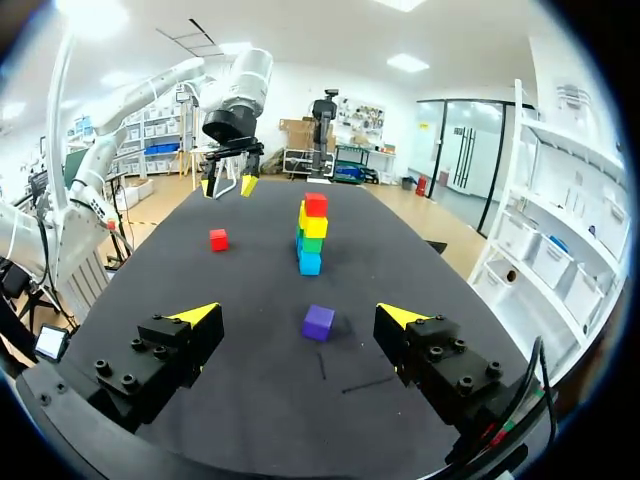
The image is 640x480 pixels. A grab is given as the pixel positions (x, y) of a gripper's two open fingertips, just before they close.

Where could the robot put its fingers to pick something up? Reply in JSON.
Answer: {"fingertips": [[297, 320], [338, 333]]}

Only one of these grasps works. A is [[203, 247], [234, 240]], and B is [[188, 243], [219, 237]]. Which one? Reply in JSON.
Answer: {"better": "A", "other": "slips"}

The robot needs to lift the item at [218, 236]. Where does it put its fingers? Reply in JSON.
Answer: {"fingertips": [[206, 245], [231, 241]]}

